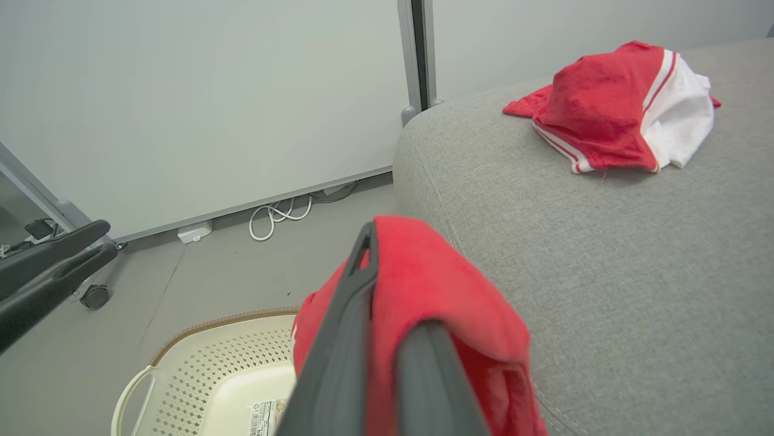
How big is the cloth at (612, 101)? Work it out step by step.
True size ≈ 13.9 cm
Opposite edges: (570, 65), (685, 164)
Apparent size = √((685 − 570)² + (164 − 65)²) = 152 px
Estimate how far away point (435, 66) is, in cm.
71.8
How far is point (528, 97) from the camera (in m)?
0.384
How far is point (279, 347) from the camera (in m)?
0.533
